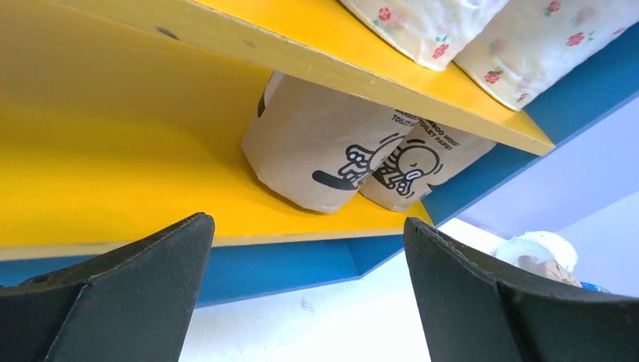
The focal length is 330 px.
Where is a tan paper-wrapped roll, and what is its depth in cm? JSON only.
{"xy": [322, 135], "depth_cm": 20.0}
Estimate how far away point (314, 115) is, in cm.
19.3
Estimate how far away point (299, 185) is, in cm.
22.7
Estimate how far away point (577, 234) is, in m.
0.740
